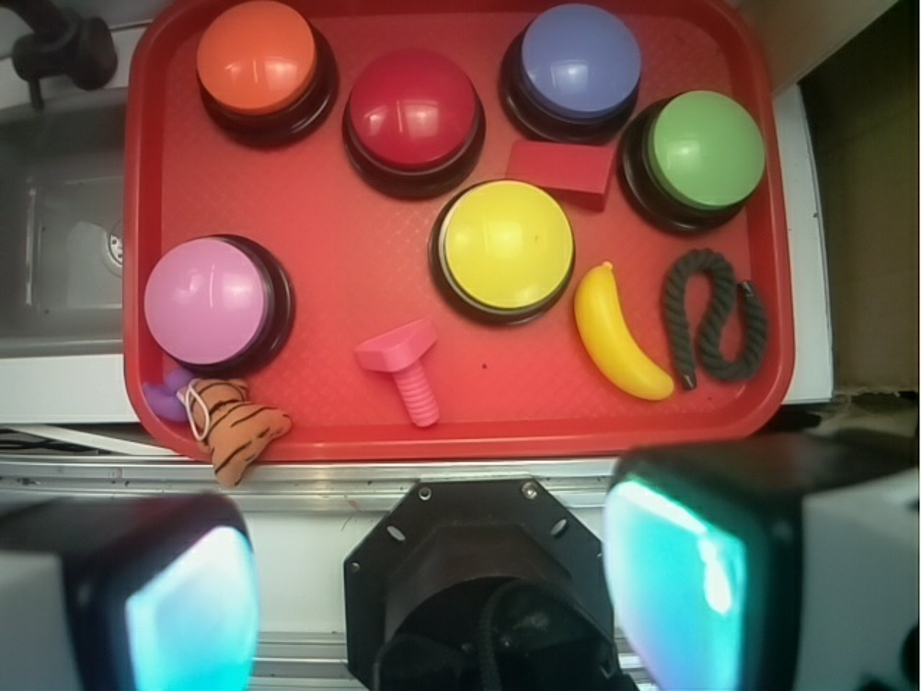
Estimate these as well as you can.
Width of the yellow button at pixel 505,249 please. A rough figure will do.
8 centimetres
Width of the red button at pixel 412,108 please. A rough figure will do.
7 centimetres
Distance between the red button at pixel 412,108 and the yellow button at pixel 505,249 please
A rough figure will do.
9 centimetres
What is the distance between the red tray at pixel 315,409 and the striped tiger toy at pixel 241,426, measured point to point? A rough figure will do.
5 centimetres
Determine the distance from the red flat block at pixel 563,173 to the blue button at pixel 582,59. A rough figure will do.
6 centimetres
